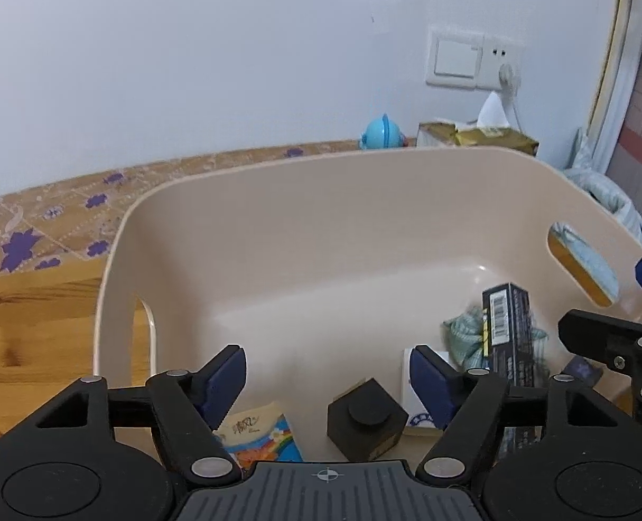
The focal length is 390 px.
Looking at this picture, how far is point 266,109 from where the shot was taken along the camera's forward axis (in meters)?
0.496

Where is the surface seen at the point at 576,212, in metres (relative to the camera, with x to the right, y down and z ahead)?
(0.184, -0.035, 0.240)

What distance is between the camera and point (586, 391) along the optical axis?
78mm

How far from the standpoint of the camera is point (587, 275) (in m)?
0.345

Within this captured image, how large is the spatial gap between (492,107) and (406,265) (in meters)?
0.286

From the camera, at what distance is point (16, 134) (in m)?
0.408

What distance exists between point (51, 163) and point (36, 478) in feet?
1.822

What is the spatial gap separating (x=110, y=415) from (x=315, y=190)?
206 mm

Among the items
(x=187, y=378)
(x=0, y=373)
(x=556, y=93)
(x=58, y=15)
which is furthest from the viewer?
(x=556, y=93)

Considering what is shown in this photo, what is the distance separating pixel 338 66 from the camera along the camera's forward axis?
47.7cm

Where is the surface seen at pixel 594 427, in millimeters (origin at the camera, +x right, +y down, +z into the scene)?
(56, 35, 62)

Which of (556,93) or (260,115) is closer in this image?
(260,115)

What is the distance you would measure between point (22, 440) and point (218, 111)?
0.490 meters

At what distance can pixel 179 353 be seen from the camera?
239 mm

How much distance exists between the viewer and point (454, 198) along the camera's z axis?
297 millimetres

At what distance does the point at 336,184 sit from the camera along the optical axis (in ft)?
0.861

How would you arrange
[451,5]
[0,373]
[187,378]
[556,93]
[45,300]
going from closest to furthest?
[187,378] < [0,373] < [45,300] < [451,5] < [556,93]

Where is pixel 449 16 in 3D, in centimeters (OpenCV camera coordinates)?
(17.7, -34.1, 45.3)

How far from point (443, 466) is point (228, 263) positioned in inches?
9.19

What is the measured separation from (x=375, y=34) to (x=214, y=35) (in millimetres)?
208

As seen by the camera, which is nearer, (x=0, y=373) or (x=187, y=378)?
(x=187, y=378)

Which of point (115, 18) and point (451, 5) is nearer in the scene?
point (115, 18)

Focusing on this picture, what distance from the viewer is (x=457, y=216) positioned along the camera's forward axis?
0.308 meters
